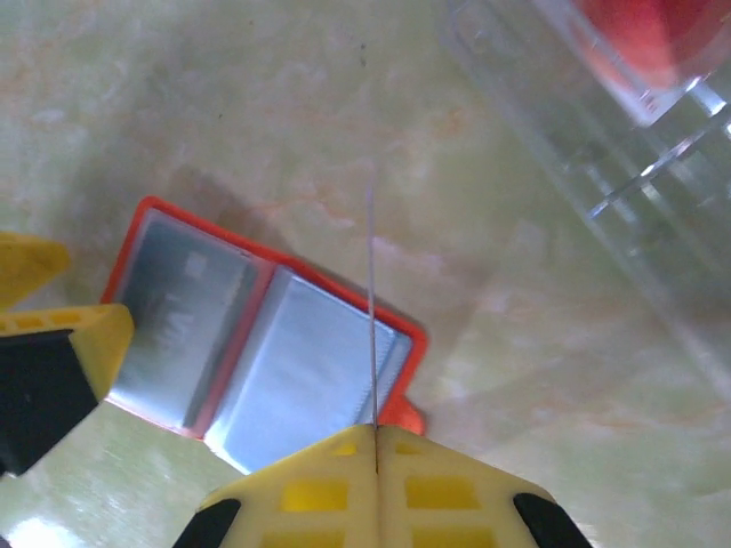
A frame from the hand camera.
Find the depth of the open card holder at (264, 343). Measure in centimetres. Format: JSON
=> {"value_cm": 20.2}
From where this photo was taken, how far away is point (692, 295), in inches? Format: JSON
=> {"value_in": 5.9}
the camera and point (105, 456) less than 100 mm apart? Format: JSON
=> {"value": false}
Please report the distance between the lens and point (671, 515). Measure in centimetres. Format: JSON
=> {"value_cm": 15.3}
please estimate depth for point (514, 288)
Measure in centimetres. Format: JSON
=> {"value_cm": 17.3}
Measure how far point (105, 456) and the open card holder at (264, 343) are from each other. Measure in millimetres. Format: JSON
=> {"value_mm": 139}
